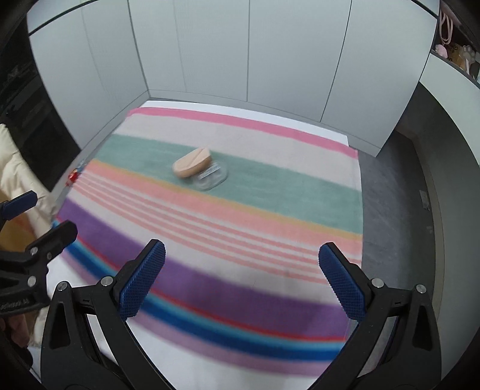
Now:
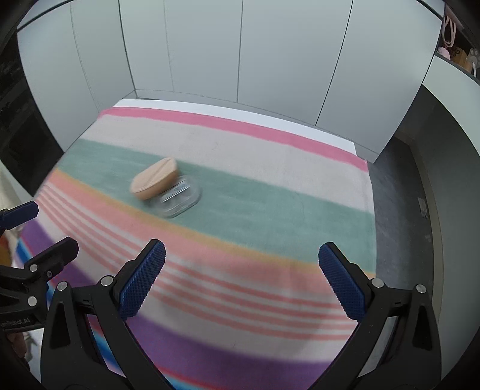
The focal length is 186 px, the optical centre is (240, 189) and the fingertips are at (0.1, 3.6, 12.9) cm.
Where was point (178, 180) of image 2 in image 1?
[211, 163]
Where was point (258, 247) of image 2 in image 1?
[270, 209]
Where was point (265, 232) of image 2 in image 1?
[276, 199]
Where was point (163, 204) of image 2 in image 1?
[200, 181]
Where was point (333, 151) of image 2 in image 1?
[329, 143]
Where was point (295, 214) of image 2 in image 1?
[297, 188]
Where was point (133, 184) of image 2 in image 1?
[175, 166]
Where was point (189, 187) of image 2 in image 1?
[219, 168]
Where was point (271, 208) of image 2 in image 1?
[280, 184]
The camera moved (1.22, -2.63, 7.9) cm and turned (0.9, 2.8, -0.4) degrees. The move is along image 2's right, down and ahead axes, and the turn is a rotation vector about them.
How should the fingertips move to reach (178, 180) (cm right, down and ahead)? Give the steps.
Same point in image 1: (211, 163)
Lens distortion: too large to triangulate
Estimated depth ≈ 19.8 cm
Right of the camera ≈ -7.0 cm
Down from the camera ≈ -0.9 cm
Offset = (right, down, depth) - fingertips = (-7.0, -0.9, 19.8) - (0.1, 3.6, 12.9) = (-7.1, -4.5, 6.9) cm
Between the fingers? no
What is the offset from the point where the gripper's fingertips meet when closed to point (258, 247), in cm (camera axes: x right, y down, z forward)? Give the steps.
Same point in image 1: (270, 209)
Lens distortion: too large to triangulate
Estimated depth ≈ 18.5 cm
Right of the camera ≈ 1.8 cm
Down from the camera ≈ 6.1 cm
Offset = (right, down, depth) - fingertips = (1.8, 6.1, 18.5) - (0.1, 3.6, 12.9) = (1.7, 2.5, 5.6) cm
Between the fingers? no
